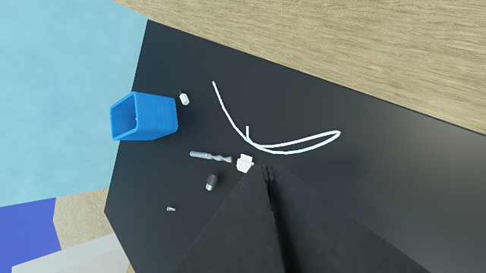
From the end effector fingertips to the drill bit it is 28.0 cm.
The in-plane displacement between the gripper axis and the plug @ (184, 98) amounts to 14.2 cm left and 1.5 cm up.
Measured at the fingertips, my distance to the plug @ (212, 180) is 26.9 cm.
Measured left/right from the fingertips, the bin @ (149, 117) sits 20.6 cm left.
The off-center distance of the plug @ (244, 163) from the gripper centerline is 1.4 cm left.
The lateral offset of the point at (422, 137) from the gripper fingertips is 16.8 cm right.
